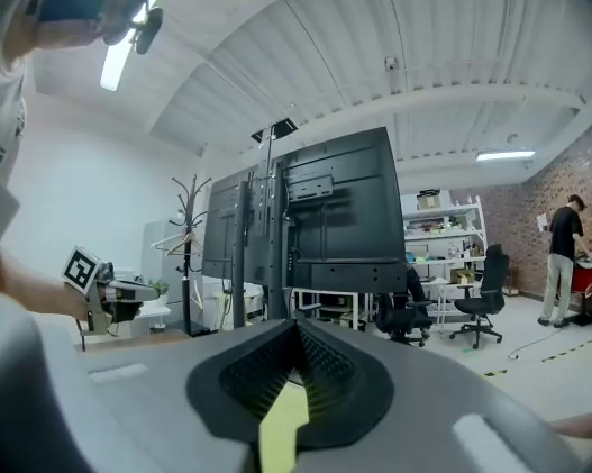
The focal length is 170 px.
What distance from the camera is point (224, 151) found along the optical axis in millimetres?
2561

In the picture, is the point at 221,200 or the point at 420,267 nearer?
the point at 221,200

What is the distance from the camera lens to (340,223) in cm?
64.6

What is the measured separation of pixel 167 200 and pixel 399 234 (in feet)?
8.537

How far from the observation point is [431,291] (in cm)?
284.3

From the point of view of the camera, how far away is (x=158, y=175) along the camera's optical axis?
1880 millimetres

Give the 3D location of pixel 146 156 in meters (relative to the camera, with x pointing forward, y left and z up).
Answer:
(1.722, 2.013, 1.083)

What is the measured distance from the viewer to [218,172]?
2.445 meters

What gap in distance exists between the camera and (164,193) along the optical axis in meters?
1.938

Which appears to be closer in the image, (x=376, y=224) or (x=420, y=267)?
(x=376, y=224)

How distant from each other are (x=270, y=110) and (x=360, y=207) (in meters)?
1.981

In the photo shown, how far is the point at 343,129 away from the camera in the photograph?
2057 millimetres

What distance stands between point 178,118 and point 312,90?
177.7 cm

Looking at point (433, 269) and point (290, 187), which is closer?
point (290, 187)

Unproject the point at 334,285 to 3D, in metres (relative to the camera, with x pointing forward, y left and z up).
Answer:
(0.596, -0.139, -0.180)

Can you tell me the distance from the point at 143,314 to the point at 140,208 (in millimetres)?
1593

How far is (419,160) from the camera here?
2521 millimetres
